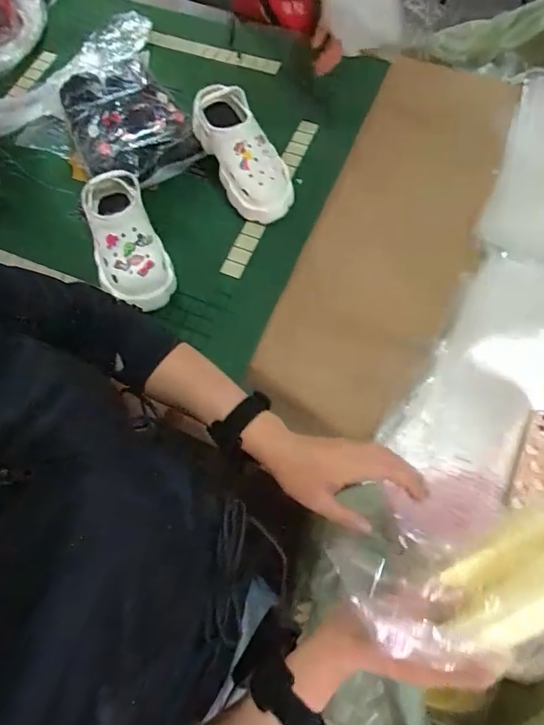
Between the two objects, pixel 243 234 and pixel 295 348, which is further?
pixel 243 234

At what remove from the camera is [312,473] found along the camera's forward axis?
1.410ft

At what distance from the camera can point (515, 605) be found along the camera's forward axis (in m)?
0.317

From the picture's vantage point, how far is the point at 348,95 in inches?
40.21

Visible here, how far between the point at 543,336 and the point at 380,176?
1.407 feet

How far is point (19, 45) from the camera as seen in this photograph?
1.012 metres

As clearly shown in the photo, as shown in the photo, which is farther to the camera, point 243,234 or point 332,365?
point 243,234

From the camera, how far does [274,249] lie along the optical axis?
841 mm

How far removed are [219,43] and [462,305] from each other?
31.74 inches

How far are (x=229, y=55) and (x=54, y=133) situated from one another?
0.411m

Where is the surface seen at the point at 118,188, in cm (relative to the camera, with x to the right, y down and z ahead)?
(-26.8, -30.4, 81.4)

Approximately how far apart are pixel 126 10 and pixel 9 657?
1216 millimetres

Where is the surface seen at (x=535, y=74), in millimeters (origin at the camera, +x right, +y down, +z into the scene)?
(514, -562, 908)

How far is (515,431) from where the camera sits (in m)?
0.670

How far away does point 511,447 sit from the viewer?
661mm

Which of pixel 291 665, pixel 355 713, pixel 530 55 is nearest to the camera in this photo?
pixel 291 665

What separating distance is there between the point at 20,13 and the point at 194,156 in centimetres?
57.9

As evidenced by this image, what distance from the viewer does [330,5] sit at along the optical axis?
0.645 meters

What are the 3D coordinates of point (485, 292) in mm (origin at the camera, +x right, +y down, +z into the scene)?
(363, -119, 791)

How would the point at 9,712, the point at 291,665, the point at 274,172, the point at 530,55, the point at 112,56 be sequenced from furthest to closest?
the point at 530,55, the point at 112,56, the point at 274,172, the point at 291,665, the point at 9,712

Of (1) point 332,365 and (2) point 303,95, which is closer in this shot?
(1) point 332,365

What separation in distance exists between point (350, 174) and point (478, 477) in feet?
2.148

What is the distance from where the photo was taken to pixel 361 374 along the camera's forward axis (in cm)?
74.3
